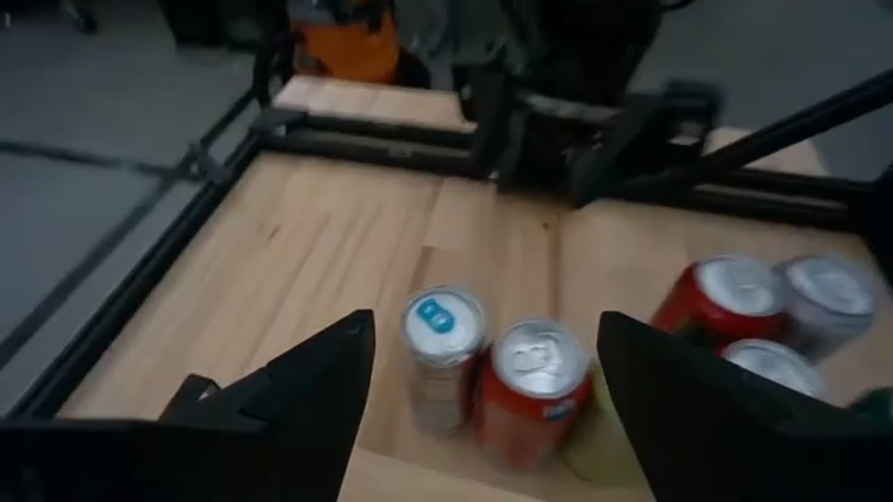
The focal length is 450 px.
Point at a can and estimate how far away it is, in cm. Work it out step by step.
Pixel: (535, 371)
Edge pixels: (483, 367), (572, 420)
Span in the image = √((572 − 483)² + (420 − 367)²) = 104 px
Actual span ≈ 6.3 cm
Depth = focal length × actual span ÷ span in the image = 450 × 6.3 ÷ 104 = 27.3 cm
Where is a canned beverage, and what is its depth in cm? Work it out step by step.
Pixel: (832, 306)
Edge pixels: (823, 255), (831, 353)
Span in the image = √((831 − 823)² + (353 − 255)²) = 98 px
Actual span ≈ 6.8 cm
Depth = focal length × actual span ÷ span in the image = 450 × 6.8 ÷ 98 = 31.2 cm
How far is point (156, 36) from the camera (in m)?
2.57
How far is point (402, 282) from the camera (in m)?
0.44
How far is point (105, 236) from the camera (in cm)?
157.4
